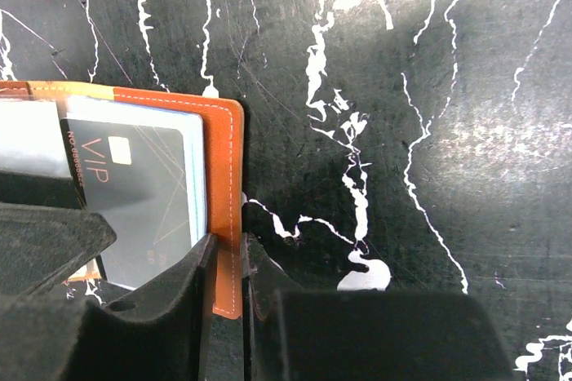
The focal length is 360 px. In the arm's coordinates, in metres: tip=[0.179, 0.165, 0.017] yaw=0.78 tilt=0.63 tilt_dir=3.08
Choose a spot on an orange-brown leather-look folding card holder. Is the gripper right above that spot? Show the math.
Orange-brown leather-look folding card holder: at (221, 112)
Spot straight below the gripper: (228, 238)
Error right in the image ≈ -0.001 m
Error up in the image ≈ 0.053 m
Image right, in the arm's axes = (cos(yaw), sin(yaw)) = (cos(0.78), sin(0.78)) = (0.711, 0.703)
Image up, in the arm's axes = (-sin(yaw), cos(yaw)) = (-0.703, 0.711)
Move = error right * image right + error up * image up = -0.001 * (0.711, 0.703) + 0.053 * (-0.703, 0.711) = (-0.038, 0.037) m
Target = tip + move = (0.179, 0.165) + (-0.038, 0.037) = (0.141, 0.202) m
Distance to move = sqrt((-0.038)^2 + 0.037^2) = 0.053 m
Lined up (within 0.02 m)? 0.053 >= 0.02, so no
